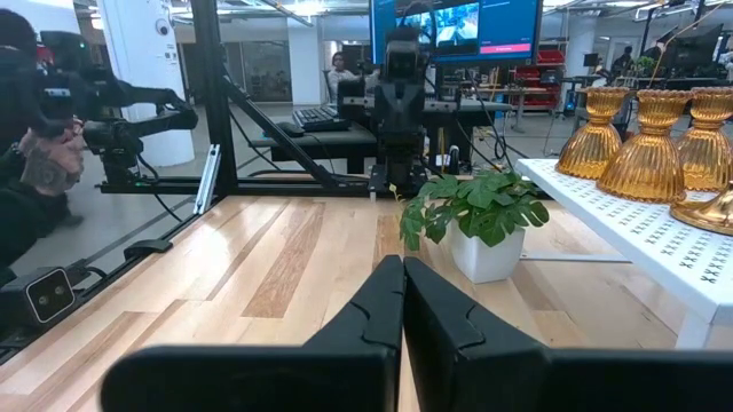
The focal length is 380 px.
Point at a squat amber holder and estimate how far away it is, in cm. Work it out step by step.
Position in the image: (703, 147)
Opposite edges: (705, 87), (705, 190)
Size in pixels = 190 - 87 = 103 px
Real size ≈ 9.7 cm
Distance from the camera = focal length × real size / size in pixels = 380 × 9.7 / 103 = 35.8 cm
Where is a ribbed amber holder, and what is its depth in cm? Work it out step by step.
Position in the image: (643, 173)
Opposite edges: (640, 200), (646, 90)
Size in pixels = √((646 - 640)² + (200 - 90)²) = 110 px
Real size ≈ 9.6 cm
Distance from the camera = focal length × real size / size in pixels = 380 × 9.6 / 110 = 33.2 cm
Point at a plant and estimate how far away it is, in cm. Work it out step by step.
Position in the image: (493, 204)
Opposite edges: (403, 212), (543, 206)
Size in pixels = √((543 - 403)² + (212 - 206)²) = 140 px
Real size ≈ 15.7 cm
Distance from the camera = focal length × real size / size in pixels = 380 × 15.7 / 140 = 42.6 cm
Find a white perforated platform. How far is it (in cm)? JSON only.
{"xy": [683, 253], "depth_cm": 23.0}
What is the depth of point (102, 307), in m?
0.409
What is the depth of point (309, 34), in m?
4.343
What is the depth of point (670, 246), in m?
0.239
